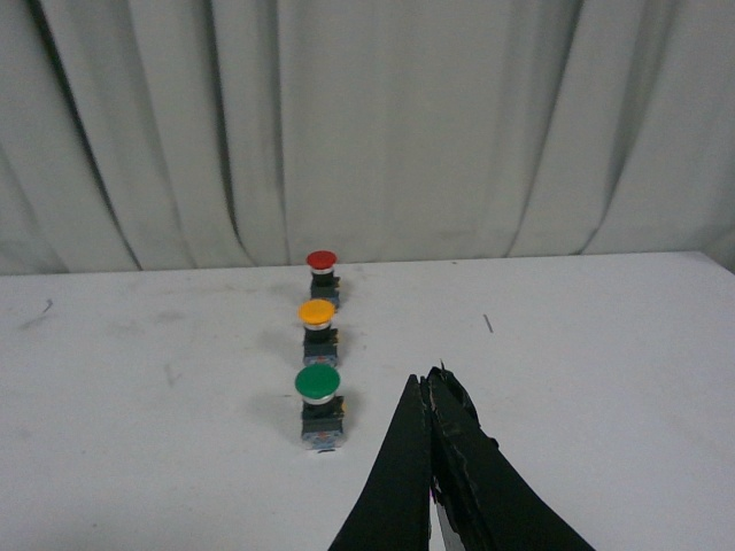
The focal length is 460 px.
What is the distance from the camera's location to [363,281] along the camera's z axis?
26.01 inches

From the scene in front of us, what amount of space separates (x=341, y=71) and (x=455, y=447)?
0.529 m

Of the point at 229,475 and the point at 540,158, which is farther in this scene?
the point at 540,158

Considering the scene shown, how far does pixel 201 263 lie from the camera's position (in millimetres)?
692

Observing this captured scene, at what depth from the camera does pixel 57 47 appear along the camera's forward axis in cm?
50.6

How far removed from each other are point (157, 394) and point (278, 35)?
41.3cm

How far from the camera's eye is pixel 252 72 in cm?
52.3

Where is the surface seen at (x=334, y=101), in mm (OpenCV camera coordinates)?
(-40, -215, 546)

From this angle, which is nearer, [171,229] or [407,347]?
[407,347]

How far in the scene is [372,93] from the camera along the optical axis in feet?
1.783

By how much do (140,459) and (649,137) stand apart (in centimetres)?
68.9

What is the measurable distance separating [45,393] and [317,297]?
0.316 metres

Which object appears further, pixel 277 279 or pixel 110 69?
pixel 277 279

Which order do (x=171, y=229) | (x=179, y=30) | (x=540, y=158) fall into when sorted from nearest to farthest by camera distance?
1. (x=179, y=30)
2. (x=540, y=158)
3. (x=171, y=229)

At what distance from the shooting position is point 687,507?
367 mm

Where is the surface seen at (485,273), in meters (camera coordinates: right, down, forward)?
(0.172, -0.011, 0.675)

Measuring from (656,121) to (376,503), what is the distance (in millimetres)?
664

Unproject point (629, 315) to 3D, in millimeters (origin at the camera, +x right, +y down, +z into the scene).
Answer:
(337, 44, 586)

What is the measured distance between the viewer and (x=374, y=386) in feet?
1.594

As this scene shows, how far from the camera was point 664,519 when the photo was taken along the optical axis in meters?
0.359

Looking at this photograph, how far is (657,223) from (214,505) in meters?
0.689

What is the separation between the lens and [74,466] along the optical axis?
41.0 cm

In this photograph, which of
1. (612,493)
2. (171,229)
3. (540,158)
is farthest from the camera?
(171,229)
